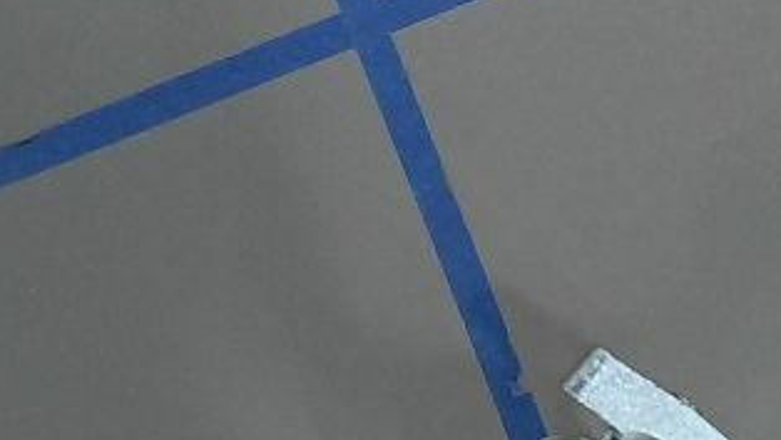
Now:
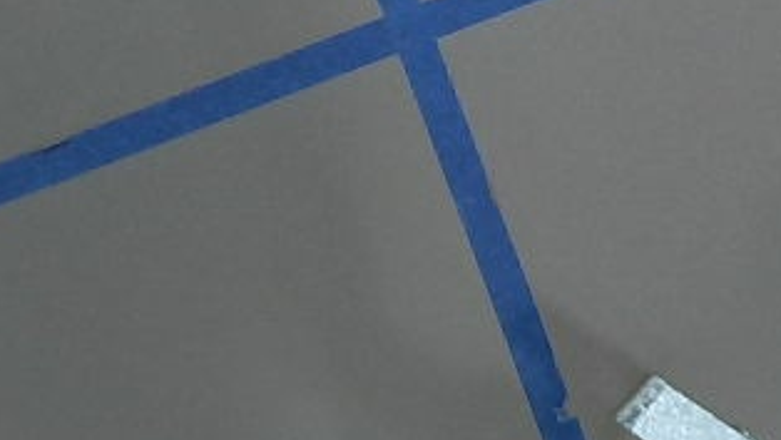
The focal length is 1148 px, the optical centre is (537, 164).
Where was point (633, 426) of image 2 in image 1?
[579, 395]
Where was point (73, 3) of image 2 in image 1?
[40, 4]
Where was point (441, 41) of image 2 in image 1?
[396, 35]
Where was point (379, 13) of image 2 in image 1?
[336, 9]
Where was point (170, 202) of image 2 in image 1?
[138, 193]
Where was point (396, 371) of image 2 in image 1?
[358, 350]
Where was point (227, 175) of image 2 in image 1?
[192, 166]
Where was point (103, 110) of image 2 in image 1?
[71, 106]
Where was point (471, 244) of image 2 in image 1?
[427, 229]
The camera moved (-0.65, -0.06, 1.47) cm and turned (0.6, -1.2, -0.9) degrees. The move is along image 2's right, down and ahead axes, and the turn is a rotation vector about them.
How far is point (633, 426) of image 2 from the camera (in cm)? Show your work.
In image 1: (579, 395)
Lens distortion: small
With the camera's turn undone = (579, 395) rotated by (-0.6, 1.2, 0.9) degrees = (599, 409)
Disparity in x = 599 − 633 = -34 px
Pixels from centre = 599 − 537 = 62 px
Depth = (focal length × move right − pixels from centre × move ahead) / disparity = (1148 × (-0.65) − 62 × 1.47) / (-34) = (-746.2 − 91.14) / (-34) = -837.34 / (-34) = 24.6 cm
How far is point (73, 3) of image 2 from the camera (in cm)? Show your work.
In image 1: (40, 4)
Lens distortion: small
With the camera's turn undone = (40, 4) rotated by (-0.6, 1.2, 0.9) degrees = (71, 10)
Disparity in y = 10 − 3 = 7 px, too small to triangulate
Depth by eye ≈ 28.8 cm
